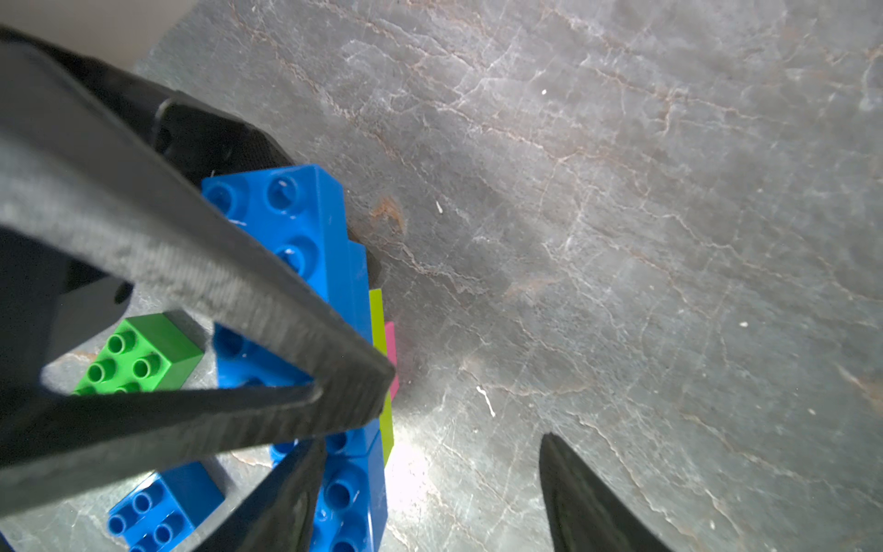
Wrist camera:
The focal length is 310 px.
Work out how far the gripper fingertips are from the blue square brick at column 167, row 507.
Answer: 143 mm
